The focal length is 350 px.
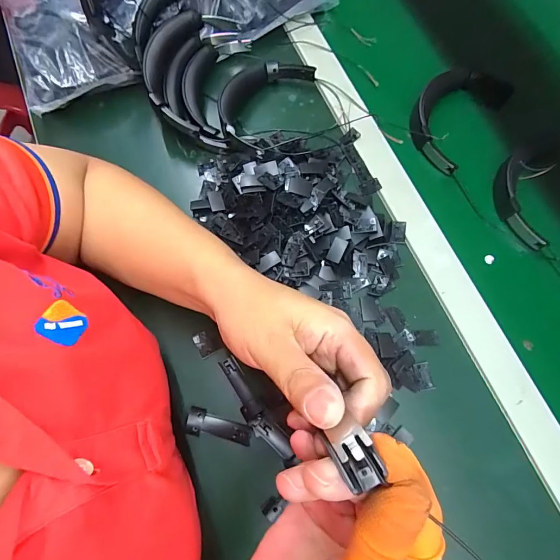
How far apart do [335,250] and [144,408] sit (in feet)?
0.761

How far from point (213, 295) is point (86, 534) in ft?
0.447

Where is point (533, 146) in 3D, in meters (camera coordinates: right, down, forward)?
(0.294, -0.155, 0.413)

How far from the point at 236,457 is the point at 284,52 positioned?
0.490m

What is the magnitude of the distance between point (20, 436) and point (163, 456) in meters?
0.092

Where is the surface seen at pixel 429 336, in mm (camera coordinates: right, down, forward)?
(151, 57, 359)

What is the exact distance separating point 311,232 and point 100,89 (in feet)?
1.040

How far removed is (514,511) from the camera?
316 millimetres

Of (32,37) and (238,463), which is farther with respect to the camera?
(32,37)

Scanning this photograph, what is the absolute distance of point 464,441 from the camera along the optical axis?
0.334 meters

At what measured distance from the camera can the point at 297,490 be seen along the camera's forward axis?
14.4 centimetres

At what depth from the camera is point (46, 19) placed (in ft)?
1.265

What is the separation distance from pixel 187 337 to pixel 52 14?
14.95 inches

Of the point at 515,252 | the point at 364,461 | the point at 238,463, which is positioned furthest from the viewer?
the point at 515,252

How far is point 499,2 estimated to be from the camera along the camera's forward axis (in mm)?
590

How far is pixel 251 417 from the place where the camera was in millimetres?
326

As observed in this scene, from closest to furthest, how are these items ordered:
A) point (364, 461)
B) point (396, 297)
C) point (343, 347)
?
1. point (364, 461)
2. point (343, 347)
3. point (396, 297)

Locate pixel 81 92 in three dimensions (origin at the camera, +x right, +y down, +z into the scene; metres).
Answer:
(-0.230, -0.217, 0.410)

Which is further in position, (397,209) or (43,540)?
(397,209)

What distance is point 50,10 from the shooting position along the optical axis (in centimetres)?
38.4

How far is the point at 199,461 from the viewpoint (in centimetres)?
32.9

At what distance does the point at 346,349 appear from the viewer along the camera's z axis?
181 mm

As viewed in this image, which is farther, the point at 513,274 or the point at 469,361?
the point at 513,274
